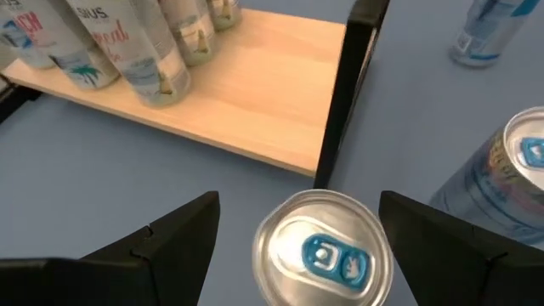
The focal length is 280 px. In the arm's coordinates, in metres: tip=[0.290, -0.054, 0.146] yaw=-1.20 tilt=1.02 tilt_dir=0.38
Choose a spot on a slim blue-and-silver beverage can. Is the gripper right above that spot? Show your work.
Slim blue-and-silver beverage can: pixel (322, 249)
Spot straight below the gripper: (297, 225)
Error right in the picture: about 0.010 m
Error up in the picture: about -0.010 m
Picture right, in the arm's axes = (cos(yaw), sin(yaw)) = (cos(-1.20), sin(-1.20)) = (0.362, -0.932)
Picture up, in the arm's axes = (-sin(yaw), cos(yaw)) = (0.932, 0.362)
Move = error right * picture right + error up * picture up = 0.010 * (0.362, -0.932) + (-0.010) * (0.932, 0.362) = (-0.006, -0.013) m
New position = tip + move = (0.290, -0.054) + (-0.006, -0.013) = (0.284, -0.067) m
Length of the move = sqrt((-0.006)^2 + (-0.013)^2) = 0.014 m
Lined up (within 0.02 m)? 0.014 < 0.02, so yes
